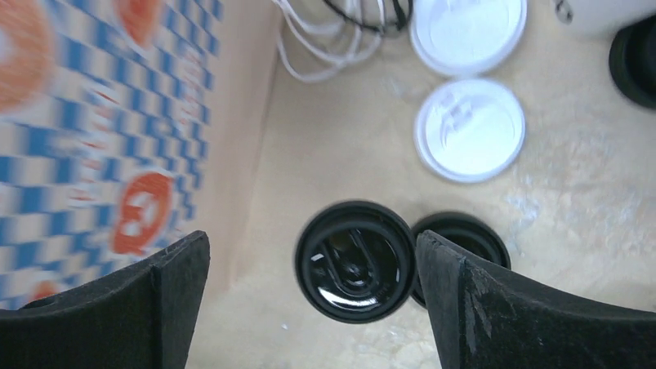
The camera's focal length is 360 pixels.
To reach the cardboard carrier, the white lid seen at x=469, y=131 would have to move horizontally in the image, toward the left.
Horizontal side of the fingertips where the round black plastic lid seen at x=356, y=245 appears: right
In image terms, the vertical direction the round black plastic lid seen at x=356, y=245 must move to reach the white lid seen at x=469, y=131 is up.
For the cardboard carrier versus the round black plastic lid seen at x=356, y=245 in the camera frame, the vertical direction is up.
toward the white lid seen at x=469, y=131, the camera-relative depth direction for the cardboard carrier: farther
